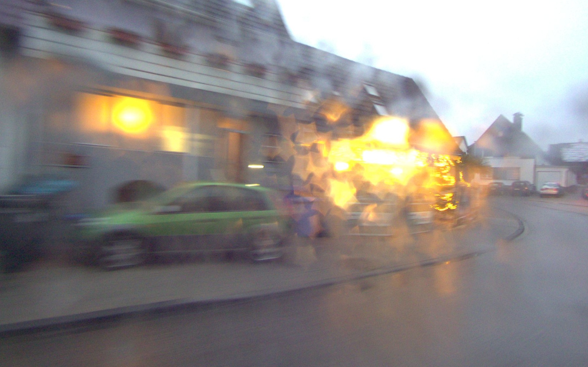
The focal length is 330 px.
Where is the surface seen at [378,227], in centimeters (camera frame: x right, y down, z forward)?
(239, 119, 921)

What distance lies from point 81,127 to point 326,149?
6051mm

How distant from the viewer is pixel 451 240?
941 cm

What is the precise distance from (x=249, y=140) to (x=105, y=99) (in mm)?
3830

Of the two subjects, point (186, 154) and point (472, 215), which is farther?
point (472, 215)

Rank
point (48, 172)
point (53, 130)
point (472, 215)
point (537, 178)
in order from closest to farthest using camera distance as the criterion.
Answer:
point (48, 172) < point (53, 130) < point (472, 215) < point (537, 178)

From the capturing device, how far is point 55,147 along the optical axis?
7332 mm

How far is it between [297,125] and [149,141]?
14.0ft

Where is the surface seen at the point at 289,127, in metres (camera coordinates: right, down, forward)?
(-0.15, -1.76, 10.63)

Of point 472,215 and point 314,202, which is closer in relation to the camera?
point 314,202

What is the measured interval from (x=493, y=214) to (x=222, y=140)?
45.9 feet

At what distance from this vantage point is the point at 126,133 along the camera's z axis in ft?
27.0

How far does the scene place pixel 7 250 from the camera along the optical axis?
4.72 meters

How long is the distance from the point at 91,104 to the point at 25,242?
4.11 metres

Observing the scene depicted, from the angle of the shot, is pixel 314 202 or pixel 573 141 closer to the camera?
pixel 314 202

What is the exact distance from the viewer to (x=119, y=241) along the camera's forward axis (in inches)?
204

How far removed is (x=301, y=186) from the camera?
9.54 m

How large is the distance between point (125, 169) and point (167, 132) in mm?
1397

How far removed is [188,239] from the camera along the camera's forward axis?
5614 mm

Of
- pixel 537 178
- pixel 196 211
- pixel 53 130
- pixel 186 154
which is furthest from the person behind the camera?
pixel 537 178

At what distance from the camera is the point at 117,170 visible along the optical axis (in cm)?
808

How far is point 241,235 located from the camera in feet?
19.7

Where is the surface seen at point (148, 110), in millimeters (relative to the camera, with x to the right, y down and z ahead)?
(-3770, -1805, 8502)
